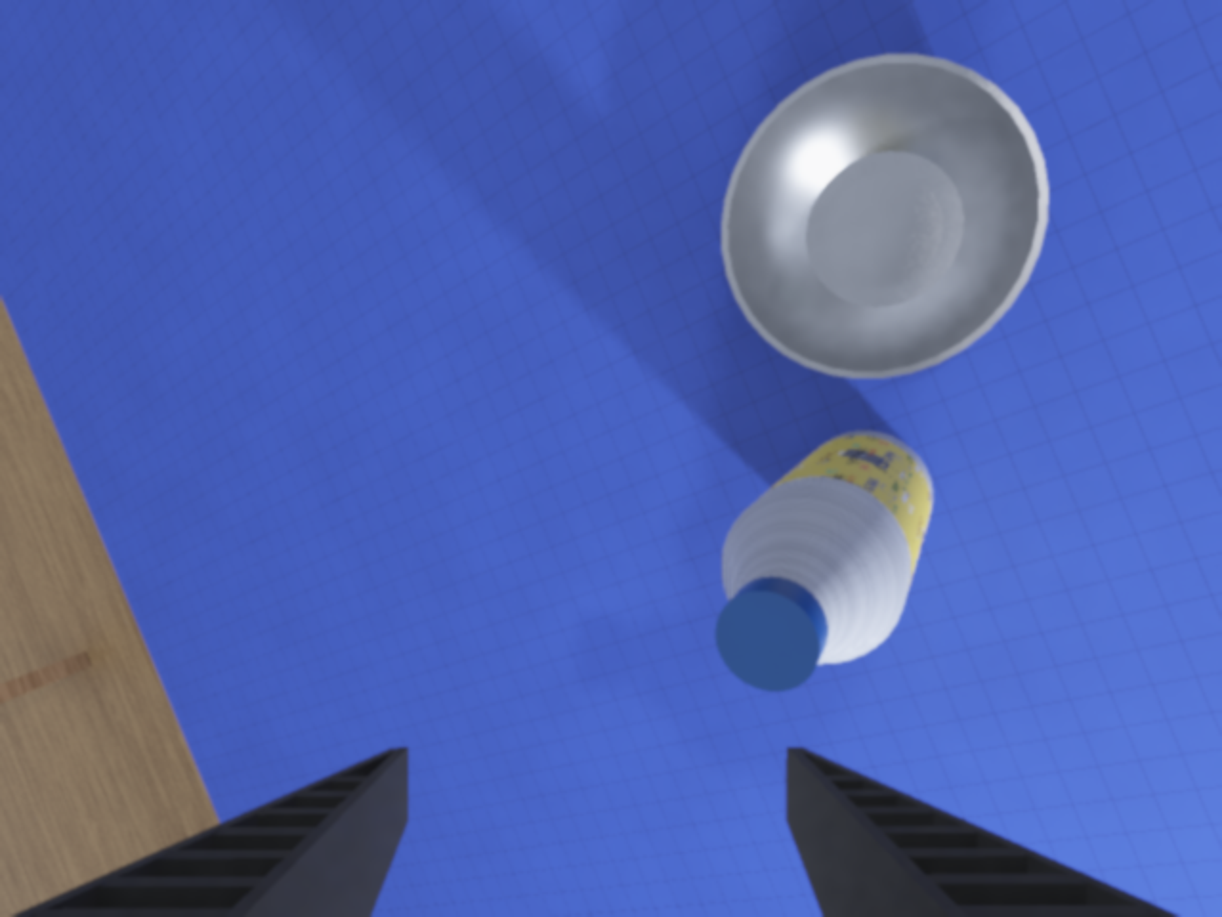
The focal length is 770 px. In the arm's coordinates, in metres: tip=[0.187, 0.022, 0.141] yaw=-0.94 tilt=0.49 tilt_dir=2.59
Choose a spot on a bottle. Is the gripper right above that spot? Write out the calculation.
Bottle: at (823, 560)
Going straight down, the gripper lands at: (727, 625)
Error right in the picture ≈ 0.021 m
Error up in the picture ≈ 0.013 m
Picture right, in the arm's axes = (cos(yaw), sin(yaw)) = (cos(-0.94), sin(-0.94)) = (0.590, -0.808)
Picture up, in the arm's axes = (-sin(yaw), cos(yaw)) = (0.808, 0.590)
Move = error right × picture right + error up × picture up = 0.021 × (0.590, -0.808) + 0.013 × (0.808, 0.590) = (0.023, -0.009) m
New position = tip + move = (0.187, 0.022) + (0.023, -0.009) = (0.210, 0.013) m
Distance to move = √(0.023² + (-0.009)²) = 0.025 m
Lined up (within 0.02 m)? 0.025 ≥ 0.02, so no
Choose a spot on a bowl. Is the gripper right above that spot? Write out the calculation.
Bowl: at (884, 216)
Going straight down, the gripper lands at: (727, 625)
Error right in the picture ≈ 0.012 m
Error up in the picture ≈ 0.130 m
Picture right, in the arm's axes = (cos(yaw), sin(yaw)) = (cos(-0.94), sin(-0.94)) = (0.590, -0.808)
Picture up, in the arm's axes = (-sin(yaw), cos(yaw)) = (0.808, 0.590)
Move = error right × picture right + error up × picture up = 0.012 × (0.590, -0.808) + 0.130 × (0.808, 0.590) = (0.112, 0.067) m
New position = tip + move = (0.187, 0.022) + (0.112, 0.067) = (0.299, 0.089) m
Distance to move = √(0.112² + 0.067²) = 0.131 m
Lined up (within 0.02 m)? 0.131 ≥ 0.02, so no
